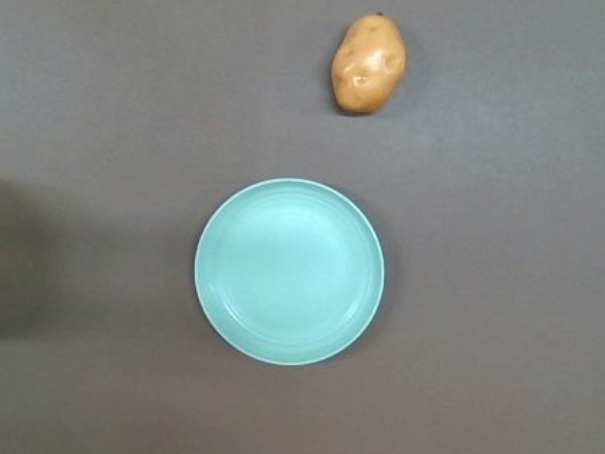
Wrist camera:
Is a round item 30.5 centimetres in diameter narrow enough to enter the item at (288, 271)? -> no
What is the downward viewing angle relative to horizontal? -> 83°
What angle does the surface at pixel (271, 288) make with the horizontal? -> 1°
